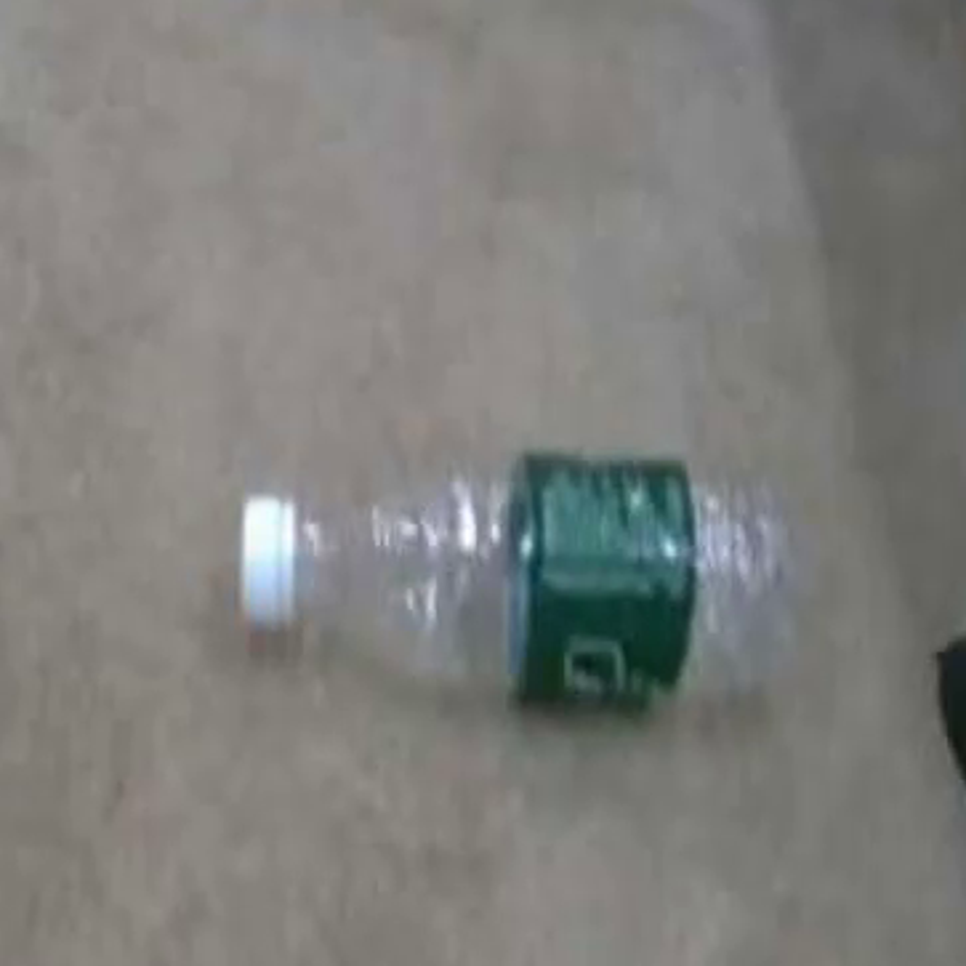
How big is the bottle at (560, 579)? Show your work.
Physical span: about 17.2 cm
Endpoints: (243, 558), (790, 595)
Span in the image = sqrt((790 - 243)^2 + (595 - 558)^2) = 548 px
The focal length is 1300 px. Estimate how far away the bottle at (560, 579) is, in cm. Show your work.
Distance from the camera = focal length * physical span / span in the image = 1300 * 17.2 / 548 = 40.8 cm
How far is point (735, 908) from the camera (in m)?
0.40
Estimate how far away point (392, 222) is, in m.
0.58
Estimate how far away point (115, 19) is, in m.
0.65
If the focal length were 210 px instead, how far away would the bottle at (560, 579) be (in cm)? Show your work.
Distance from the camera = focal length * physical span / span in the image = 210 * 17.2 / 548 = 6.6 cm
